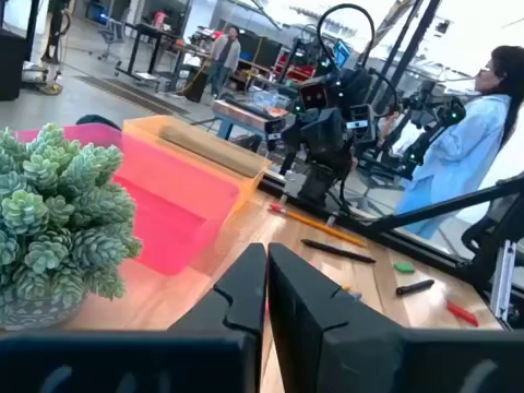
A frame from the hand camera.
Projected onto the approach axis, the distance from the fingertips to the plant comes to 7.6 cm.
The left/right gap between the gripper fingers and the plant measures 12.9 cm left.
